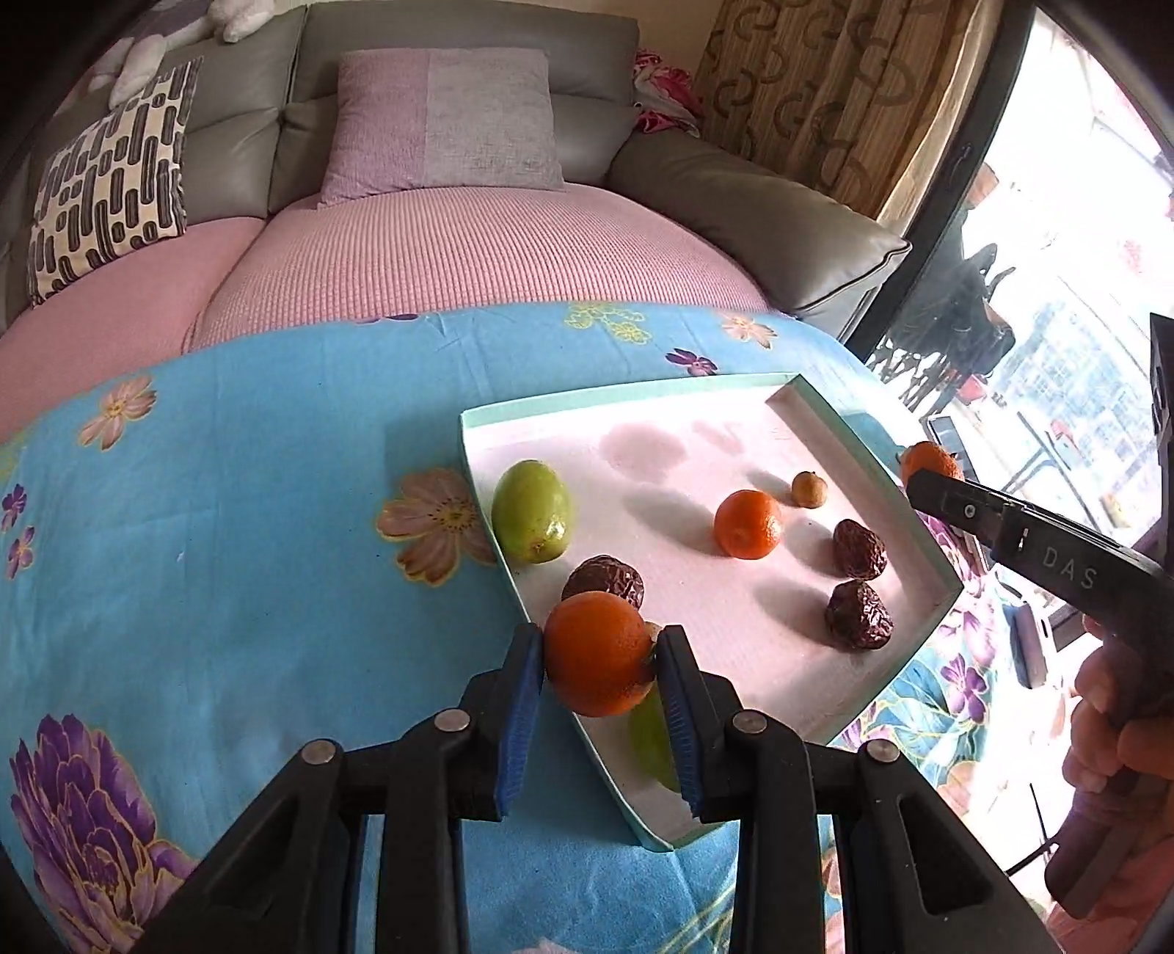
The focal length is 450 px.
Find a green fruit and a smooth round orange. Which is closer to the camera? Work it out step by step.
Green fruit: pixel (532, 501), depth ≈ 19.9 cm
Smooth round orange: pixel (596, 643), depth ≈ 11.2 cm
Comparison: 11.2 < 19.9
Closer to the camera: smooth round orange
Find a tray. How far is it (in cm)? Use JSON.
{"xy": [650, 459], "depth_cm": 28.2}
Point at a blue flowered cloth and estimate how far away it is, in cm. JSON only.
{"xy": [246, 551], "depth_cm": 18.2}
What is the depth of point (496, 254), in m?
0.413
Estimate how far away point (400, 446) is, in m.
0.245
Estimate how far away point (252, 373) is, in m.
0.245
